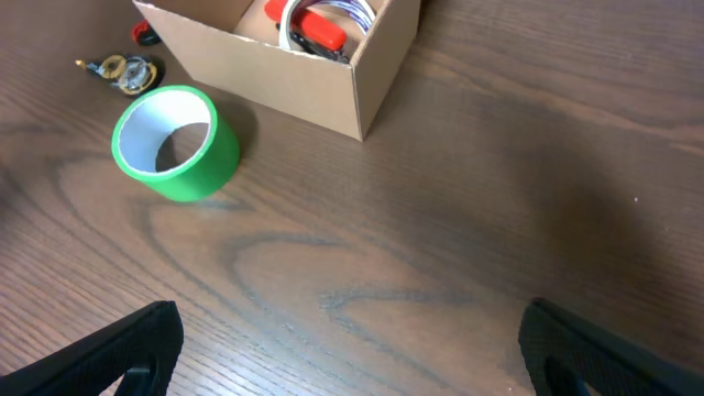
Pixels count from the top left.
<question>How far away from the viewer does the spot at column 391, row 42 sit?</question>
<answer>28.5 centimetres</answer>
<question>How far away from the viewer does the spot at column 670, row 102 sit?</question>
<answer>30.9 centimetres</answer>
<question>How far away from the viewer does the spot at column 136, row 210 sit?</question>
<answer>31.8 centimetres</answer>
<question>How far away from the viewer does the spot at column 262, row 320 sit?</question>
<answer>27.6 centimetres</answer>
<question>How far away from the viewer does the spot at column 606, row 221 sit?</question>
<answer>27.9 centimetres</answer>
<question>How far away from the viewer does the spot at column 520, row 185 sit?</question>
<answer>29.5 centimetres</answer>
